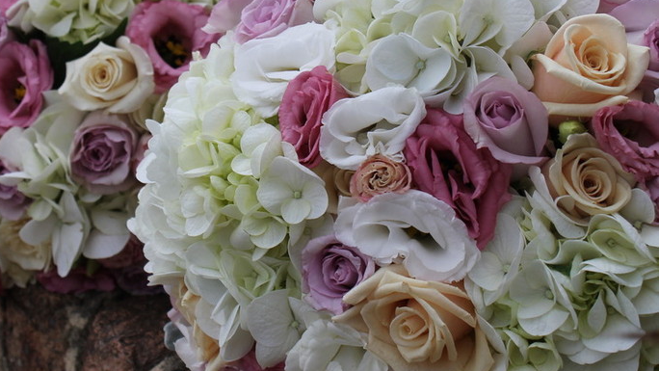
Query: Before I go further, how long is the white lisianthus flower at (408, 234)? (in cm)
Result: 6.1 cm
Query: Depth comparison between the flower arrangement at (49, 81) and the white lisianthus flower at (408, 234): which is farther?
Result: the flower arrangement
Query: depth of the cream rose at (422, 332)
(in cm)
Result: 62.7 cm
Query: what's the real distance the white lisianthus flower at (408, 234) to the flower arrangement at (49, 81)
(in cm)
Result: 29.3 cm
